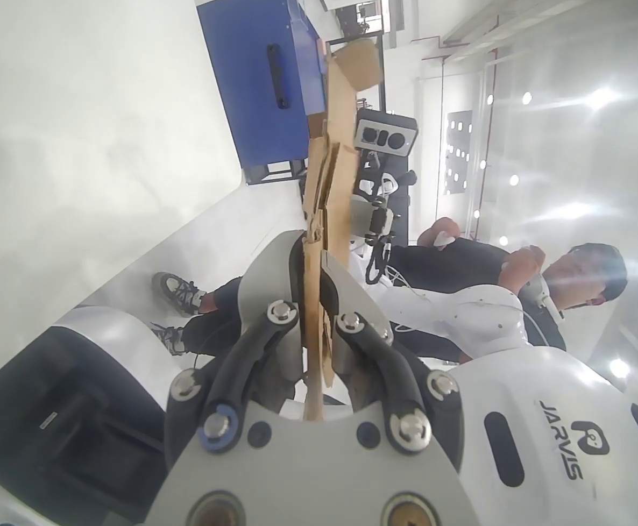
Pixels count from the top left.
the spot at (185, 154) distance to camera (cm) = 43
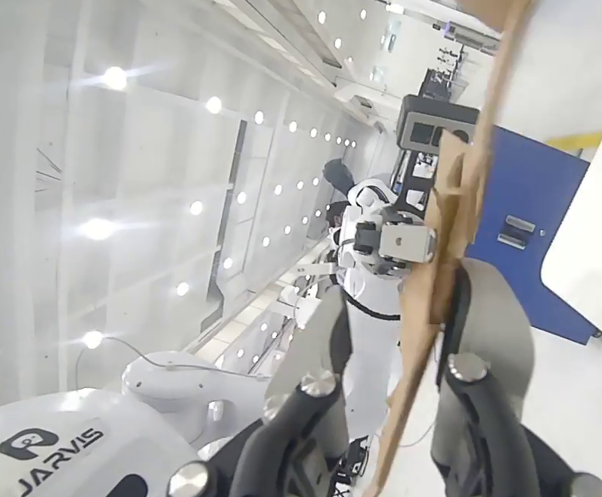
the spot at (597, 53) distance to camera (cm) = 208
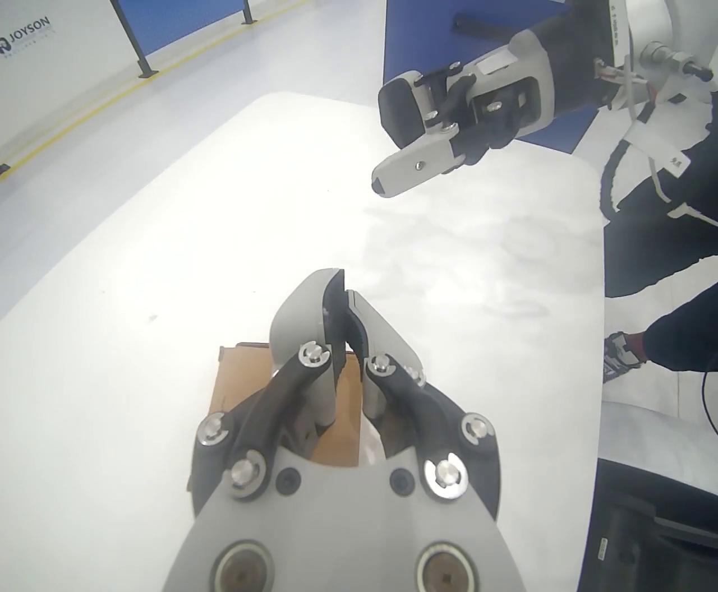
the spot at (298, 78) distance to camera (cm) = 207
